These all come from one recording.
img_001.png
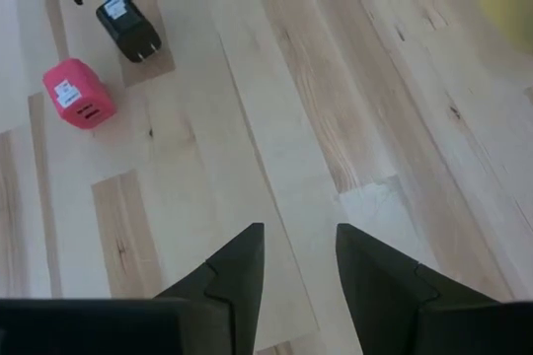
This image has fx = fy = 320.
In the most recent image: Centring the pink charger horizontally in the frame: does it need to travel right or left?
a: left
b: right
b
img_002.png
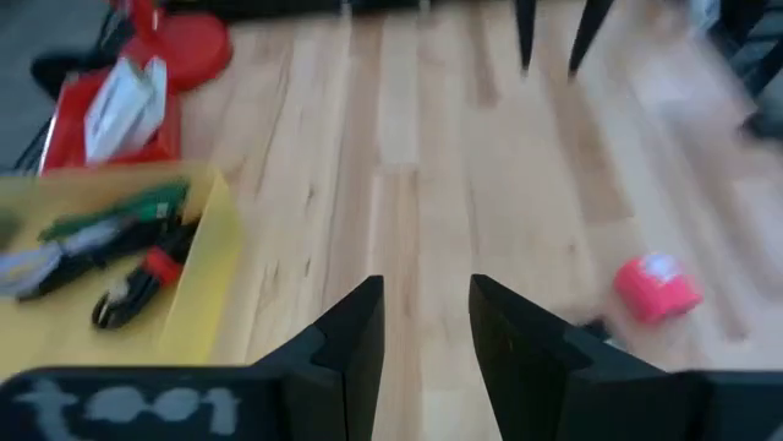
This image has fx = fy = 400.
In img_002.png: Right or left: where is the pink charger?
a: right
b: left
a
